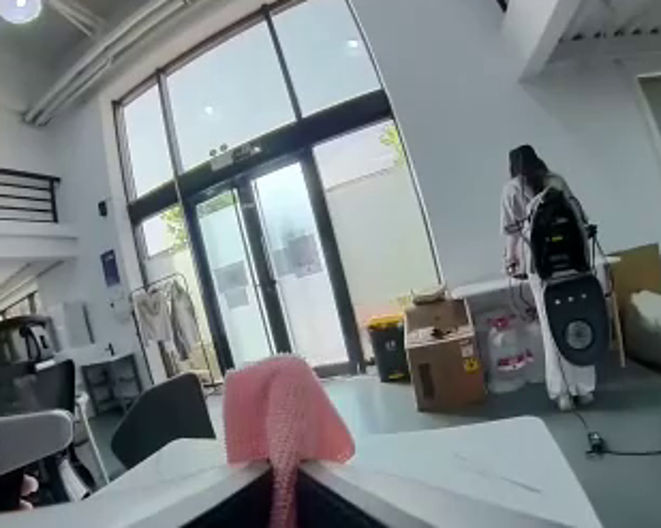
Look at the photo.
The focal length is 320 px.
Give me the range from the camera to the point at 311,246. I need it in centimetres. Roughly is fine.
roughly 331 cm
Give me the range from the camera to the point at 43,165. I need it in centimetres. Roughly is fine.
roughly 377 cm
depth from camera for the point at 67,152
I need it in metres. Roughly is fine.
roughly 3.87 m
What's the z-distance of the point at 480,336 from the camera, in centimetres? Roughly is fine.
roughly 212 cm
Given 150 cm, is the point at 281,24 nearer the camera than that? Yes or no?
no
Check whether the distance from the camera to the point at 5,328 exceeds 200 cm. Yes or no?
no
